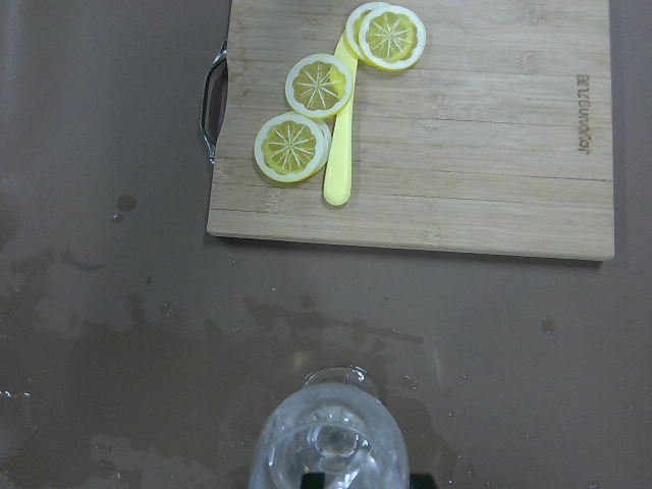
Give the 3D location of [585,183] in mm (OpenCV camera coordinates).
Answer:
(209, -48, 381)

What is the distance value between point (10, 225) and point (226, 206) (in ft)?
0.65

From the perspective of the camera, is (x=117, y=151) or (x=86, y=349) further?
(x=117, y=151)

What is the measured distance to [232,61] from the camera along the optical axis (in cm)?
41.0

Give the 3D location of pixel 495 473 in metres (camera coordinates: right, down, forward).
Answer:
(0.131, 0.179, 0.366)

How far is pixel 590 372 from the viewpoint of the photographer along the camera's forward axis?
37.5cm

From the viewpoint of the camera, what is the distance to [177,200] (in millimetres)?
412

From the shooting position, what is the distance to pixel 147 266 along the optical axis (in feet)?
1.33

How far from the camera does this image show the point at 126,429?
384 mm

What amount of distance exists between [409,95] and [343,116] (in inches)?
2.35

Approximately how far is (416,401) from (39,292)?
0.33 metres

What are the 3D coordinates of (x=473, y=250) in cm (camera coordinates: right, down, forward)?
(11.8, 0.6, 38.0)

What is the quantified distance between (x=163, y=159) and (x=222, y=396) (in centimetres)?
21.1

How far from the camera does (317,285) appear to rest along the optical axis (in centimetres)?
39.5

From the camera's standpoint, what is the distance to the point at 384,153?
1.285 feet

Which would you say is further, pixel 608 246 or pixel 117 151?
pixel 117 151

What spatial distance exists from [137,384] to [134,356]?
0.076ft

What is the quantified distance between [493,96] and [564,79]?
62mm

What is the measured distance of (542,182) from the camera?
1.255 ft

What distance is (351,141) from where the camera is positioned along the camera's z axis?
15.53 inches
